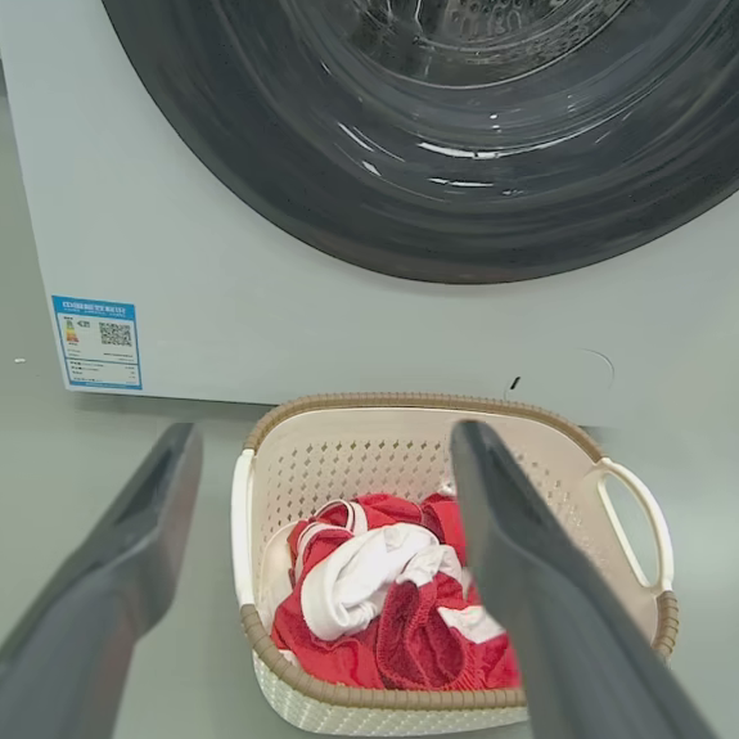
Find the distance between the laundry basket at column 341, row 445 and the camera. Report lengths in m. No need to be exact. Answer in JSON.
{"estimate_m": 0.52}
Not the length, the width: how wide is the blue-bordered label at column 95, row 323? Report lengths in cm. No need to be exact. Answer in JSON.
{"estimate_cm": 7}
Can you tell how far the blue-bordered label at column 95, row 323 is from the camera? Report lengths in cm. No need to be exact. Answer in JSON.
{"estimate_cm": 56}
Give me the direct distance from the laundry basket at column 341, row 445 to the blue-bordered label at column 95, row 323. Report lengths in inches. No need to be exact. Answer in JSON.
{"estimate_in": 10}
